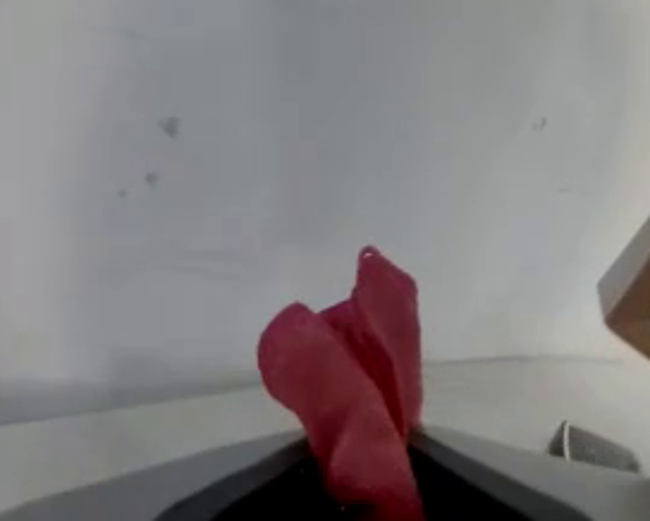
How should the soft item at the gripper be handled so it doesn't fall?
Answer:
Keep a firm grip on its bunched fabric.
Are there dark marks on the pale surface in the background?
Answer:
Yes, there are a few small dark marks on it.
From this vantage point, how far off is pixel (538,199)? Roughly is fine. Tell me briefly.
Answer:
Looks like 25 centimetres.
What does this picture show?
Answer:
A bunched-up red cloth is held at a dark gripper in front of a pale, marked surface, with a brown box-like object and a small grey object at the right.
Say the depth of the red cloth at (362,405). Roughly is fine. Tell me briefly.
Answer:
Its depth is about 9 centimetres.
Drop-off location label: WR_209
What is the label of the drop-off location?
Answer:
WR_209
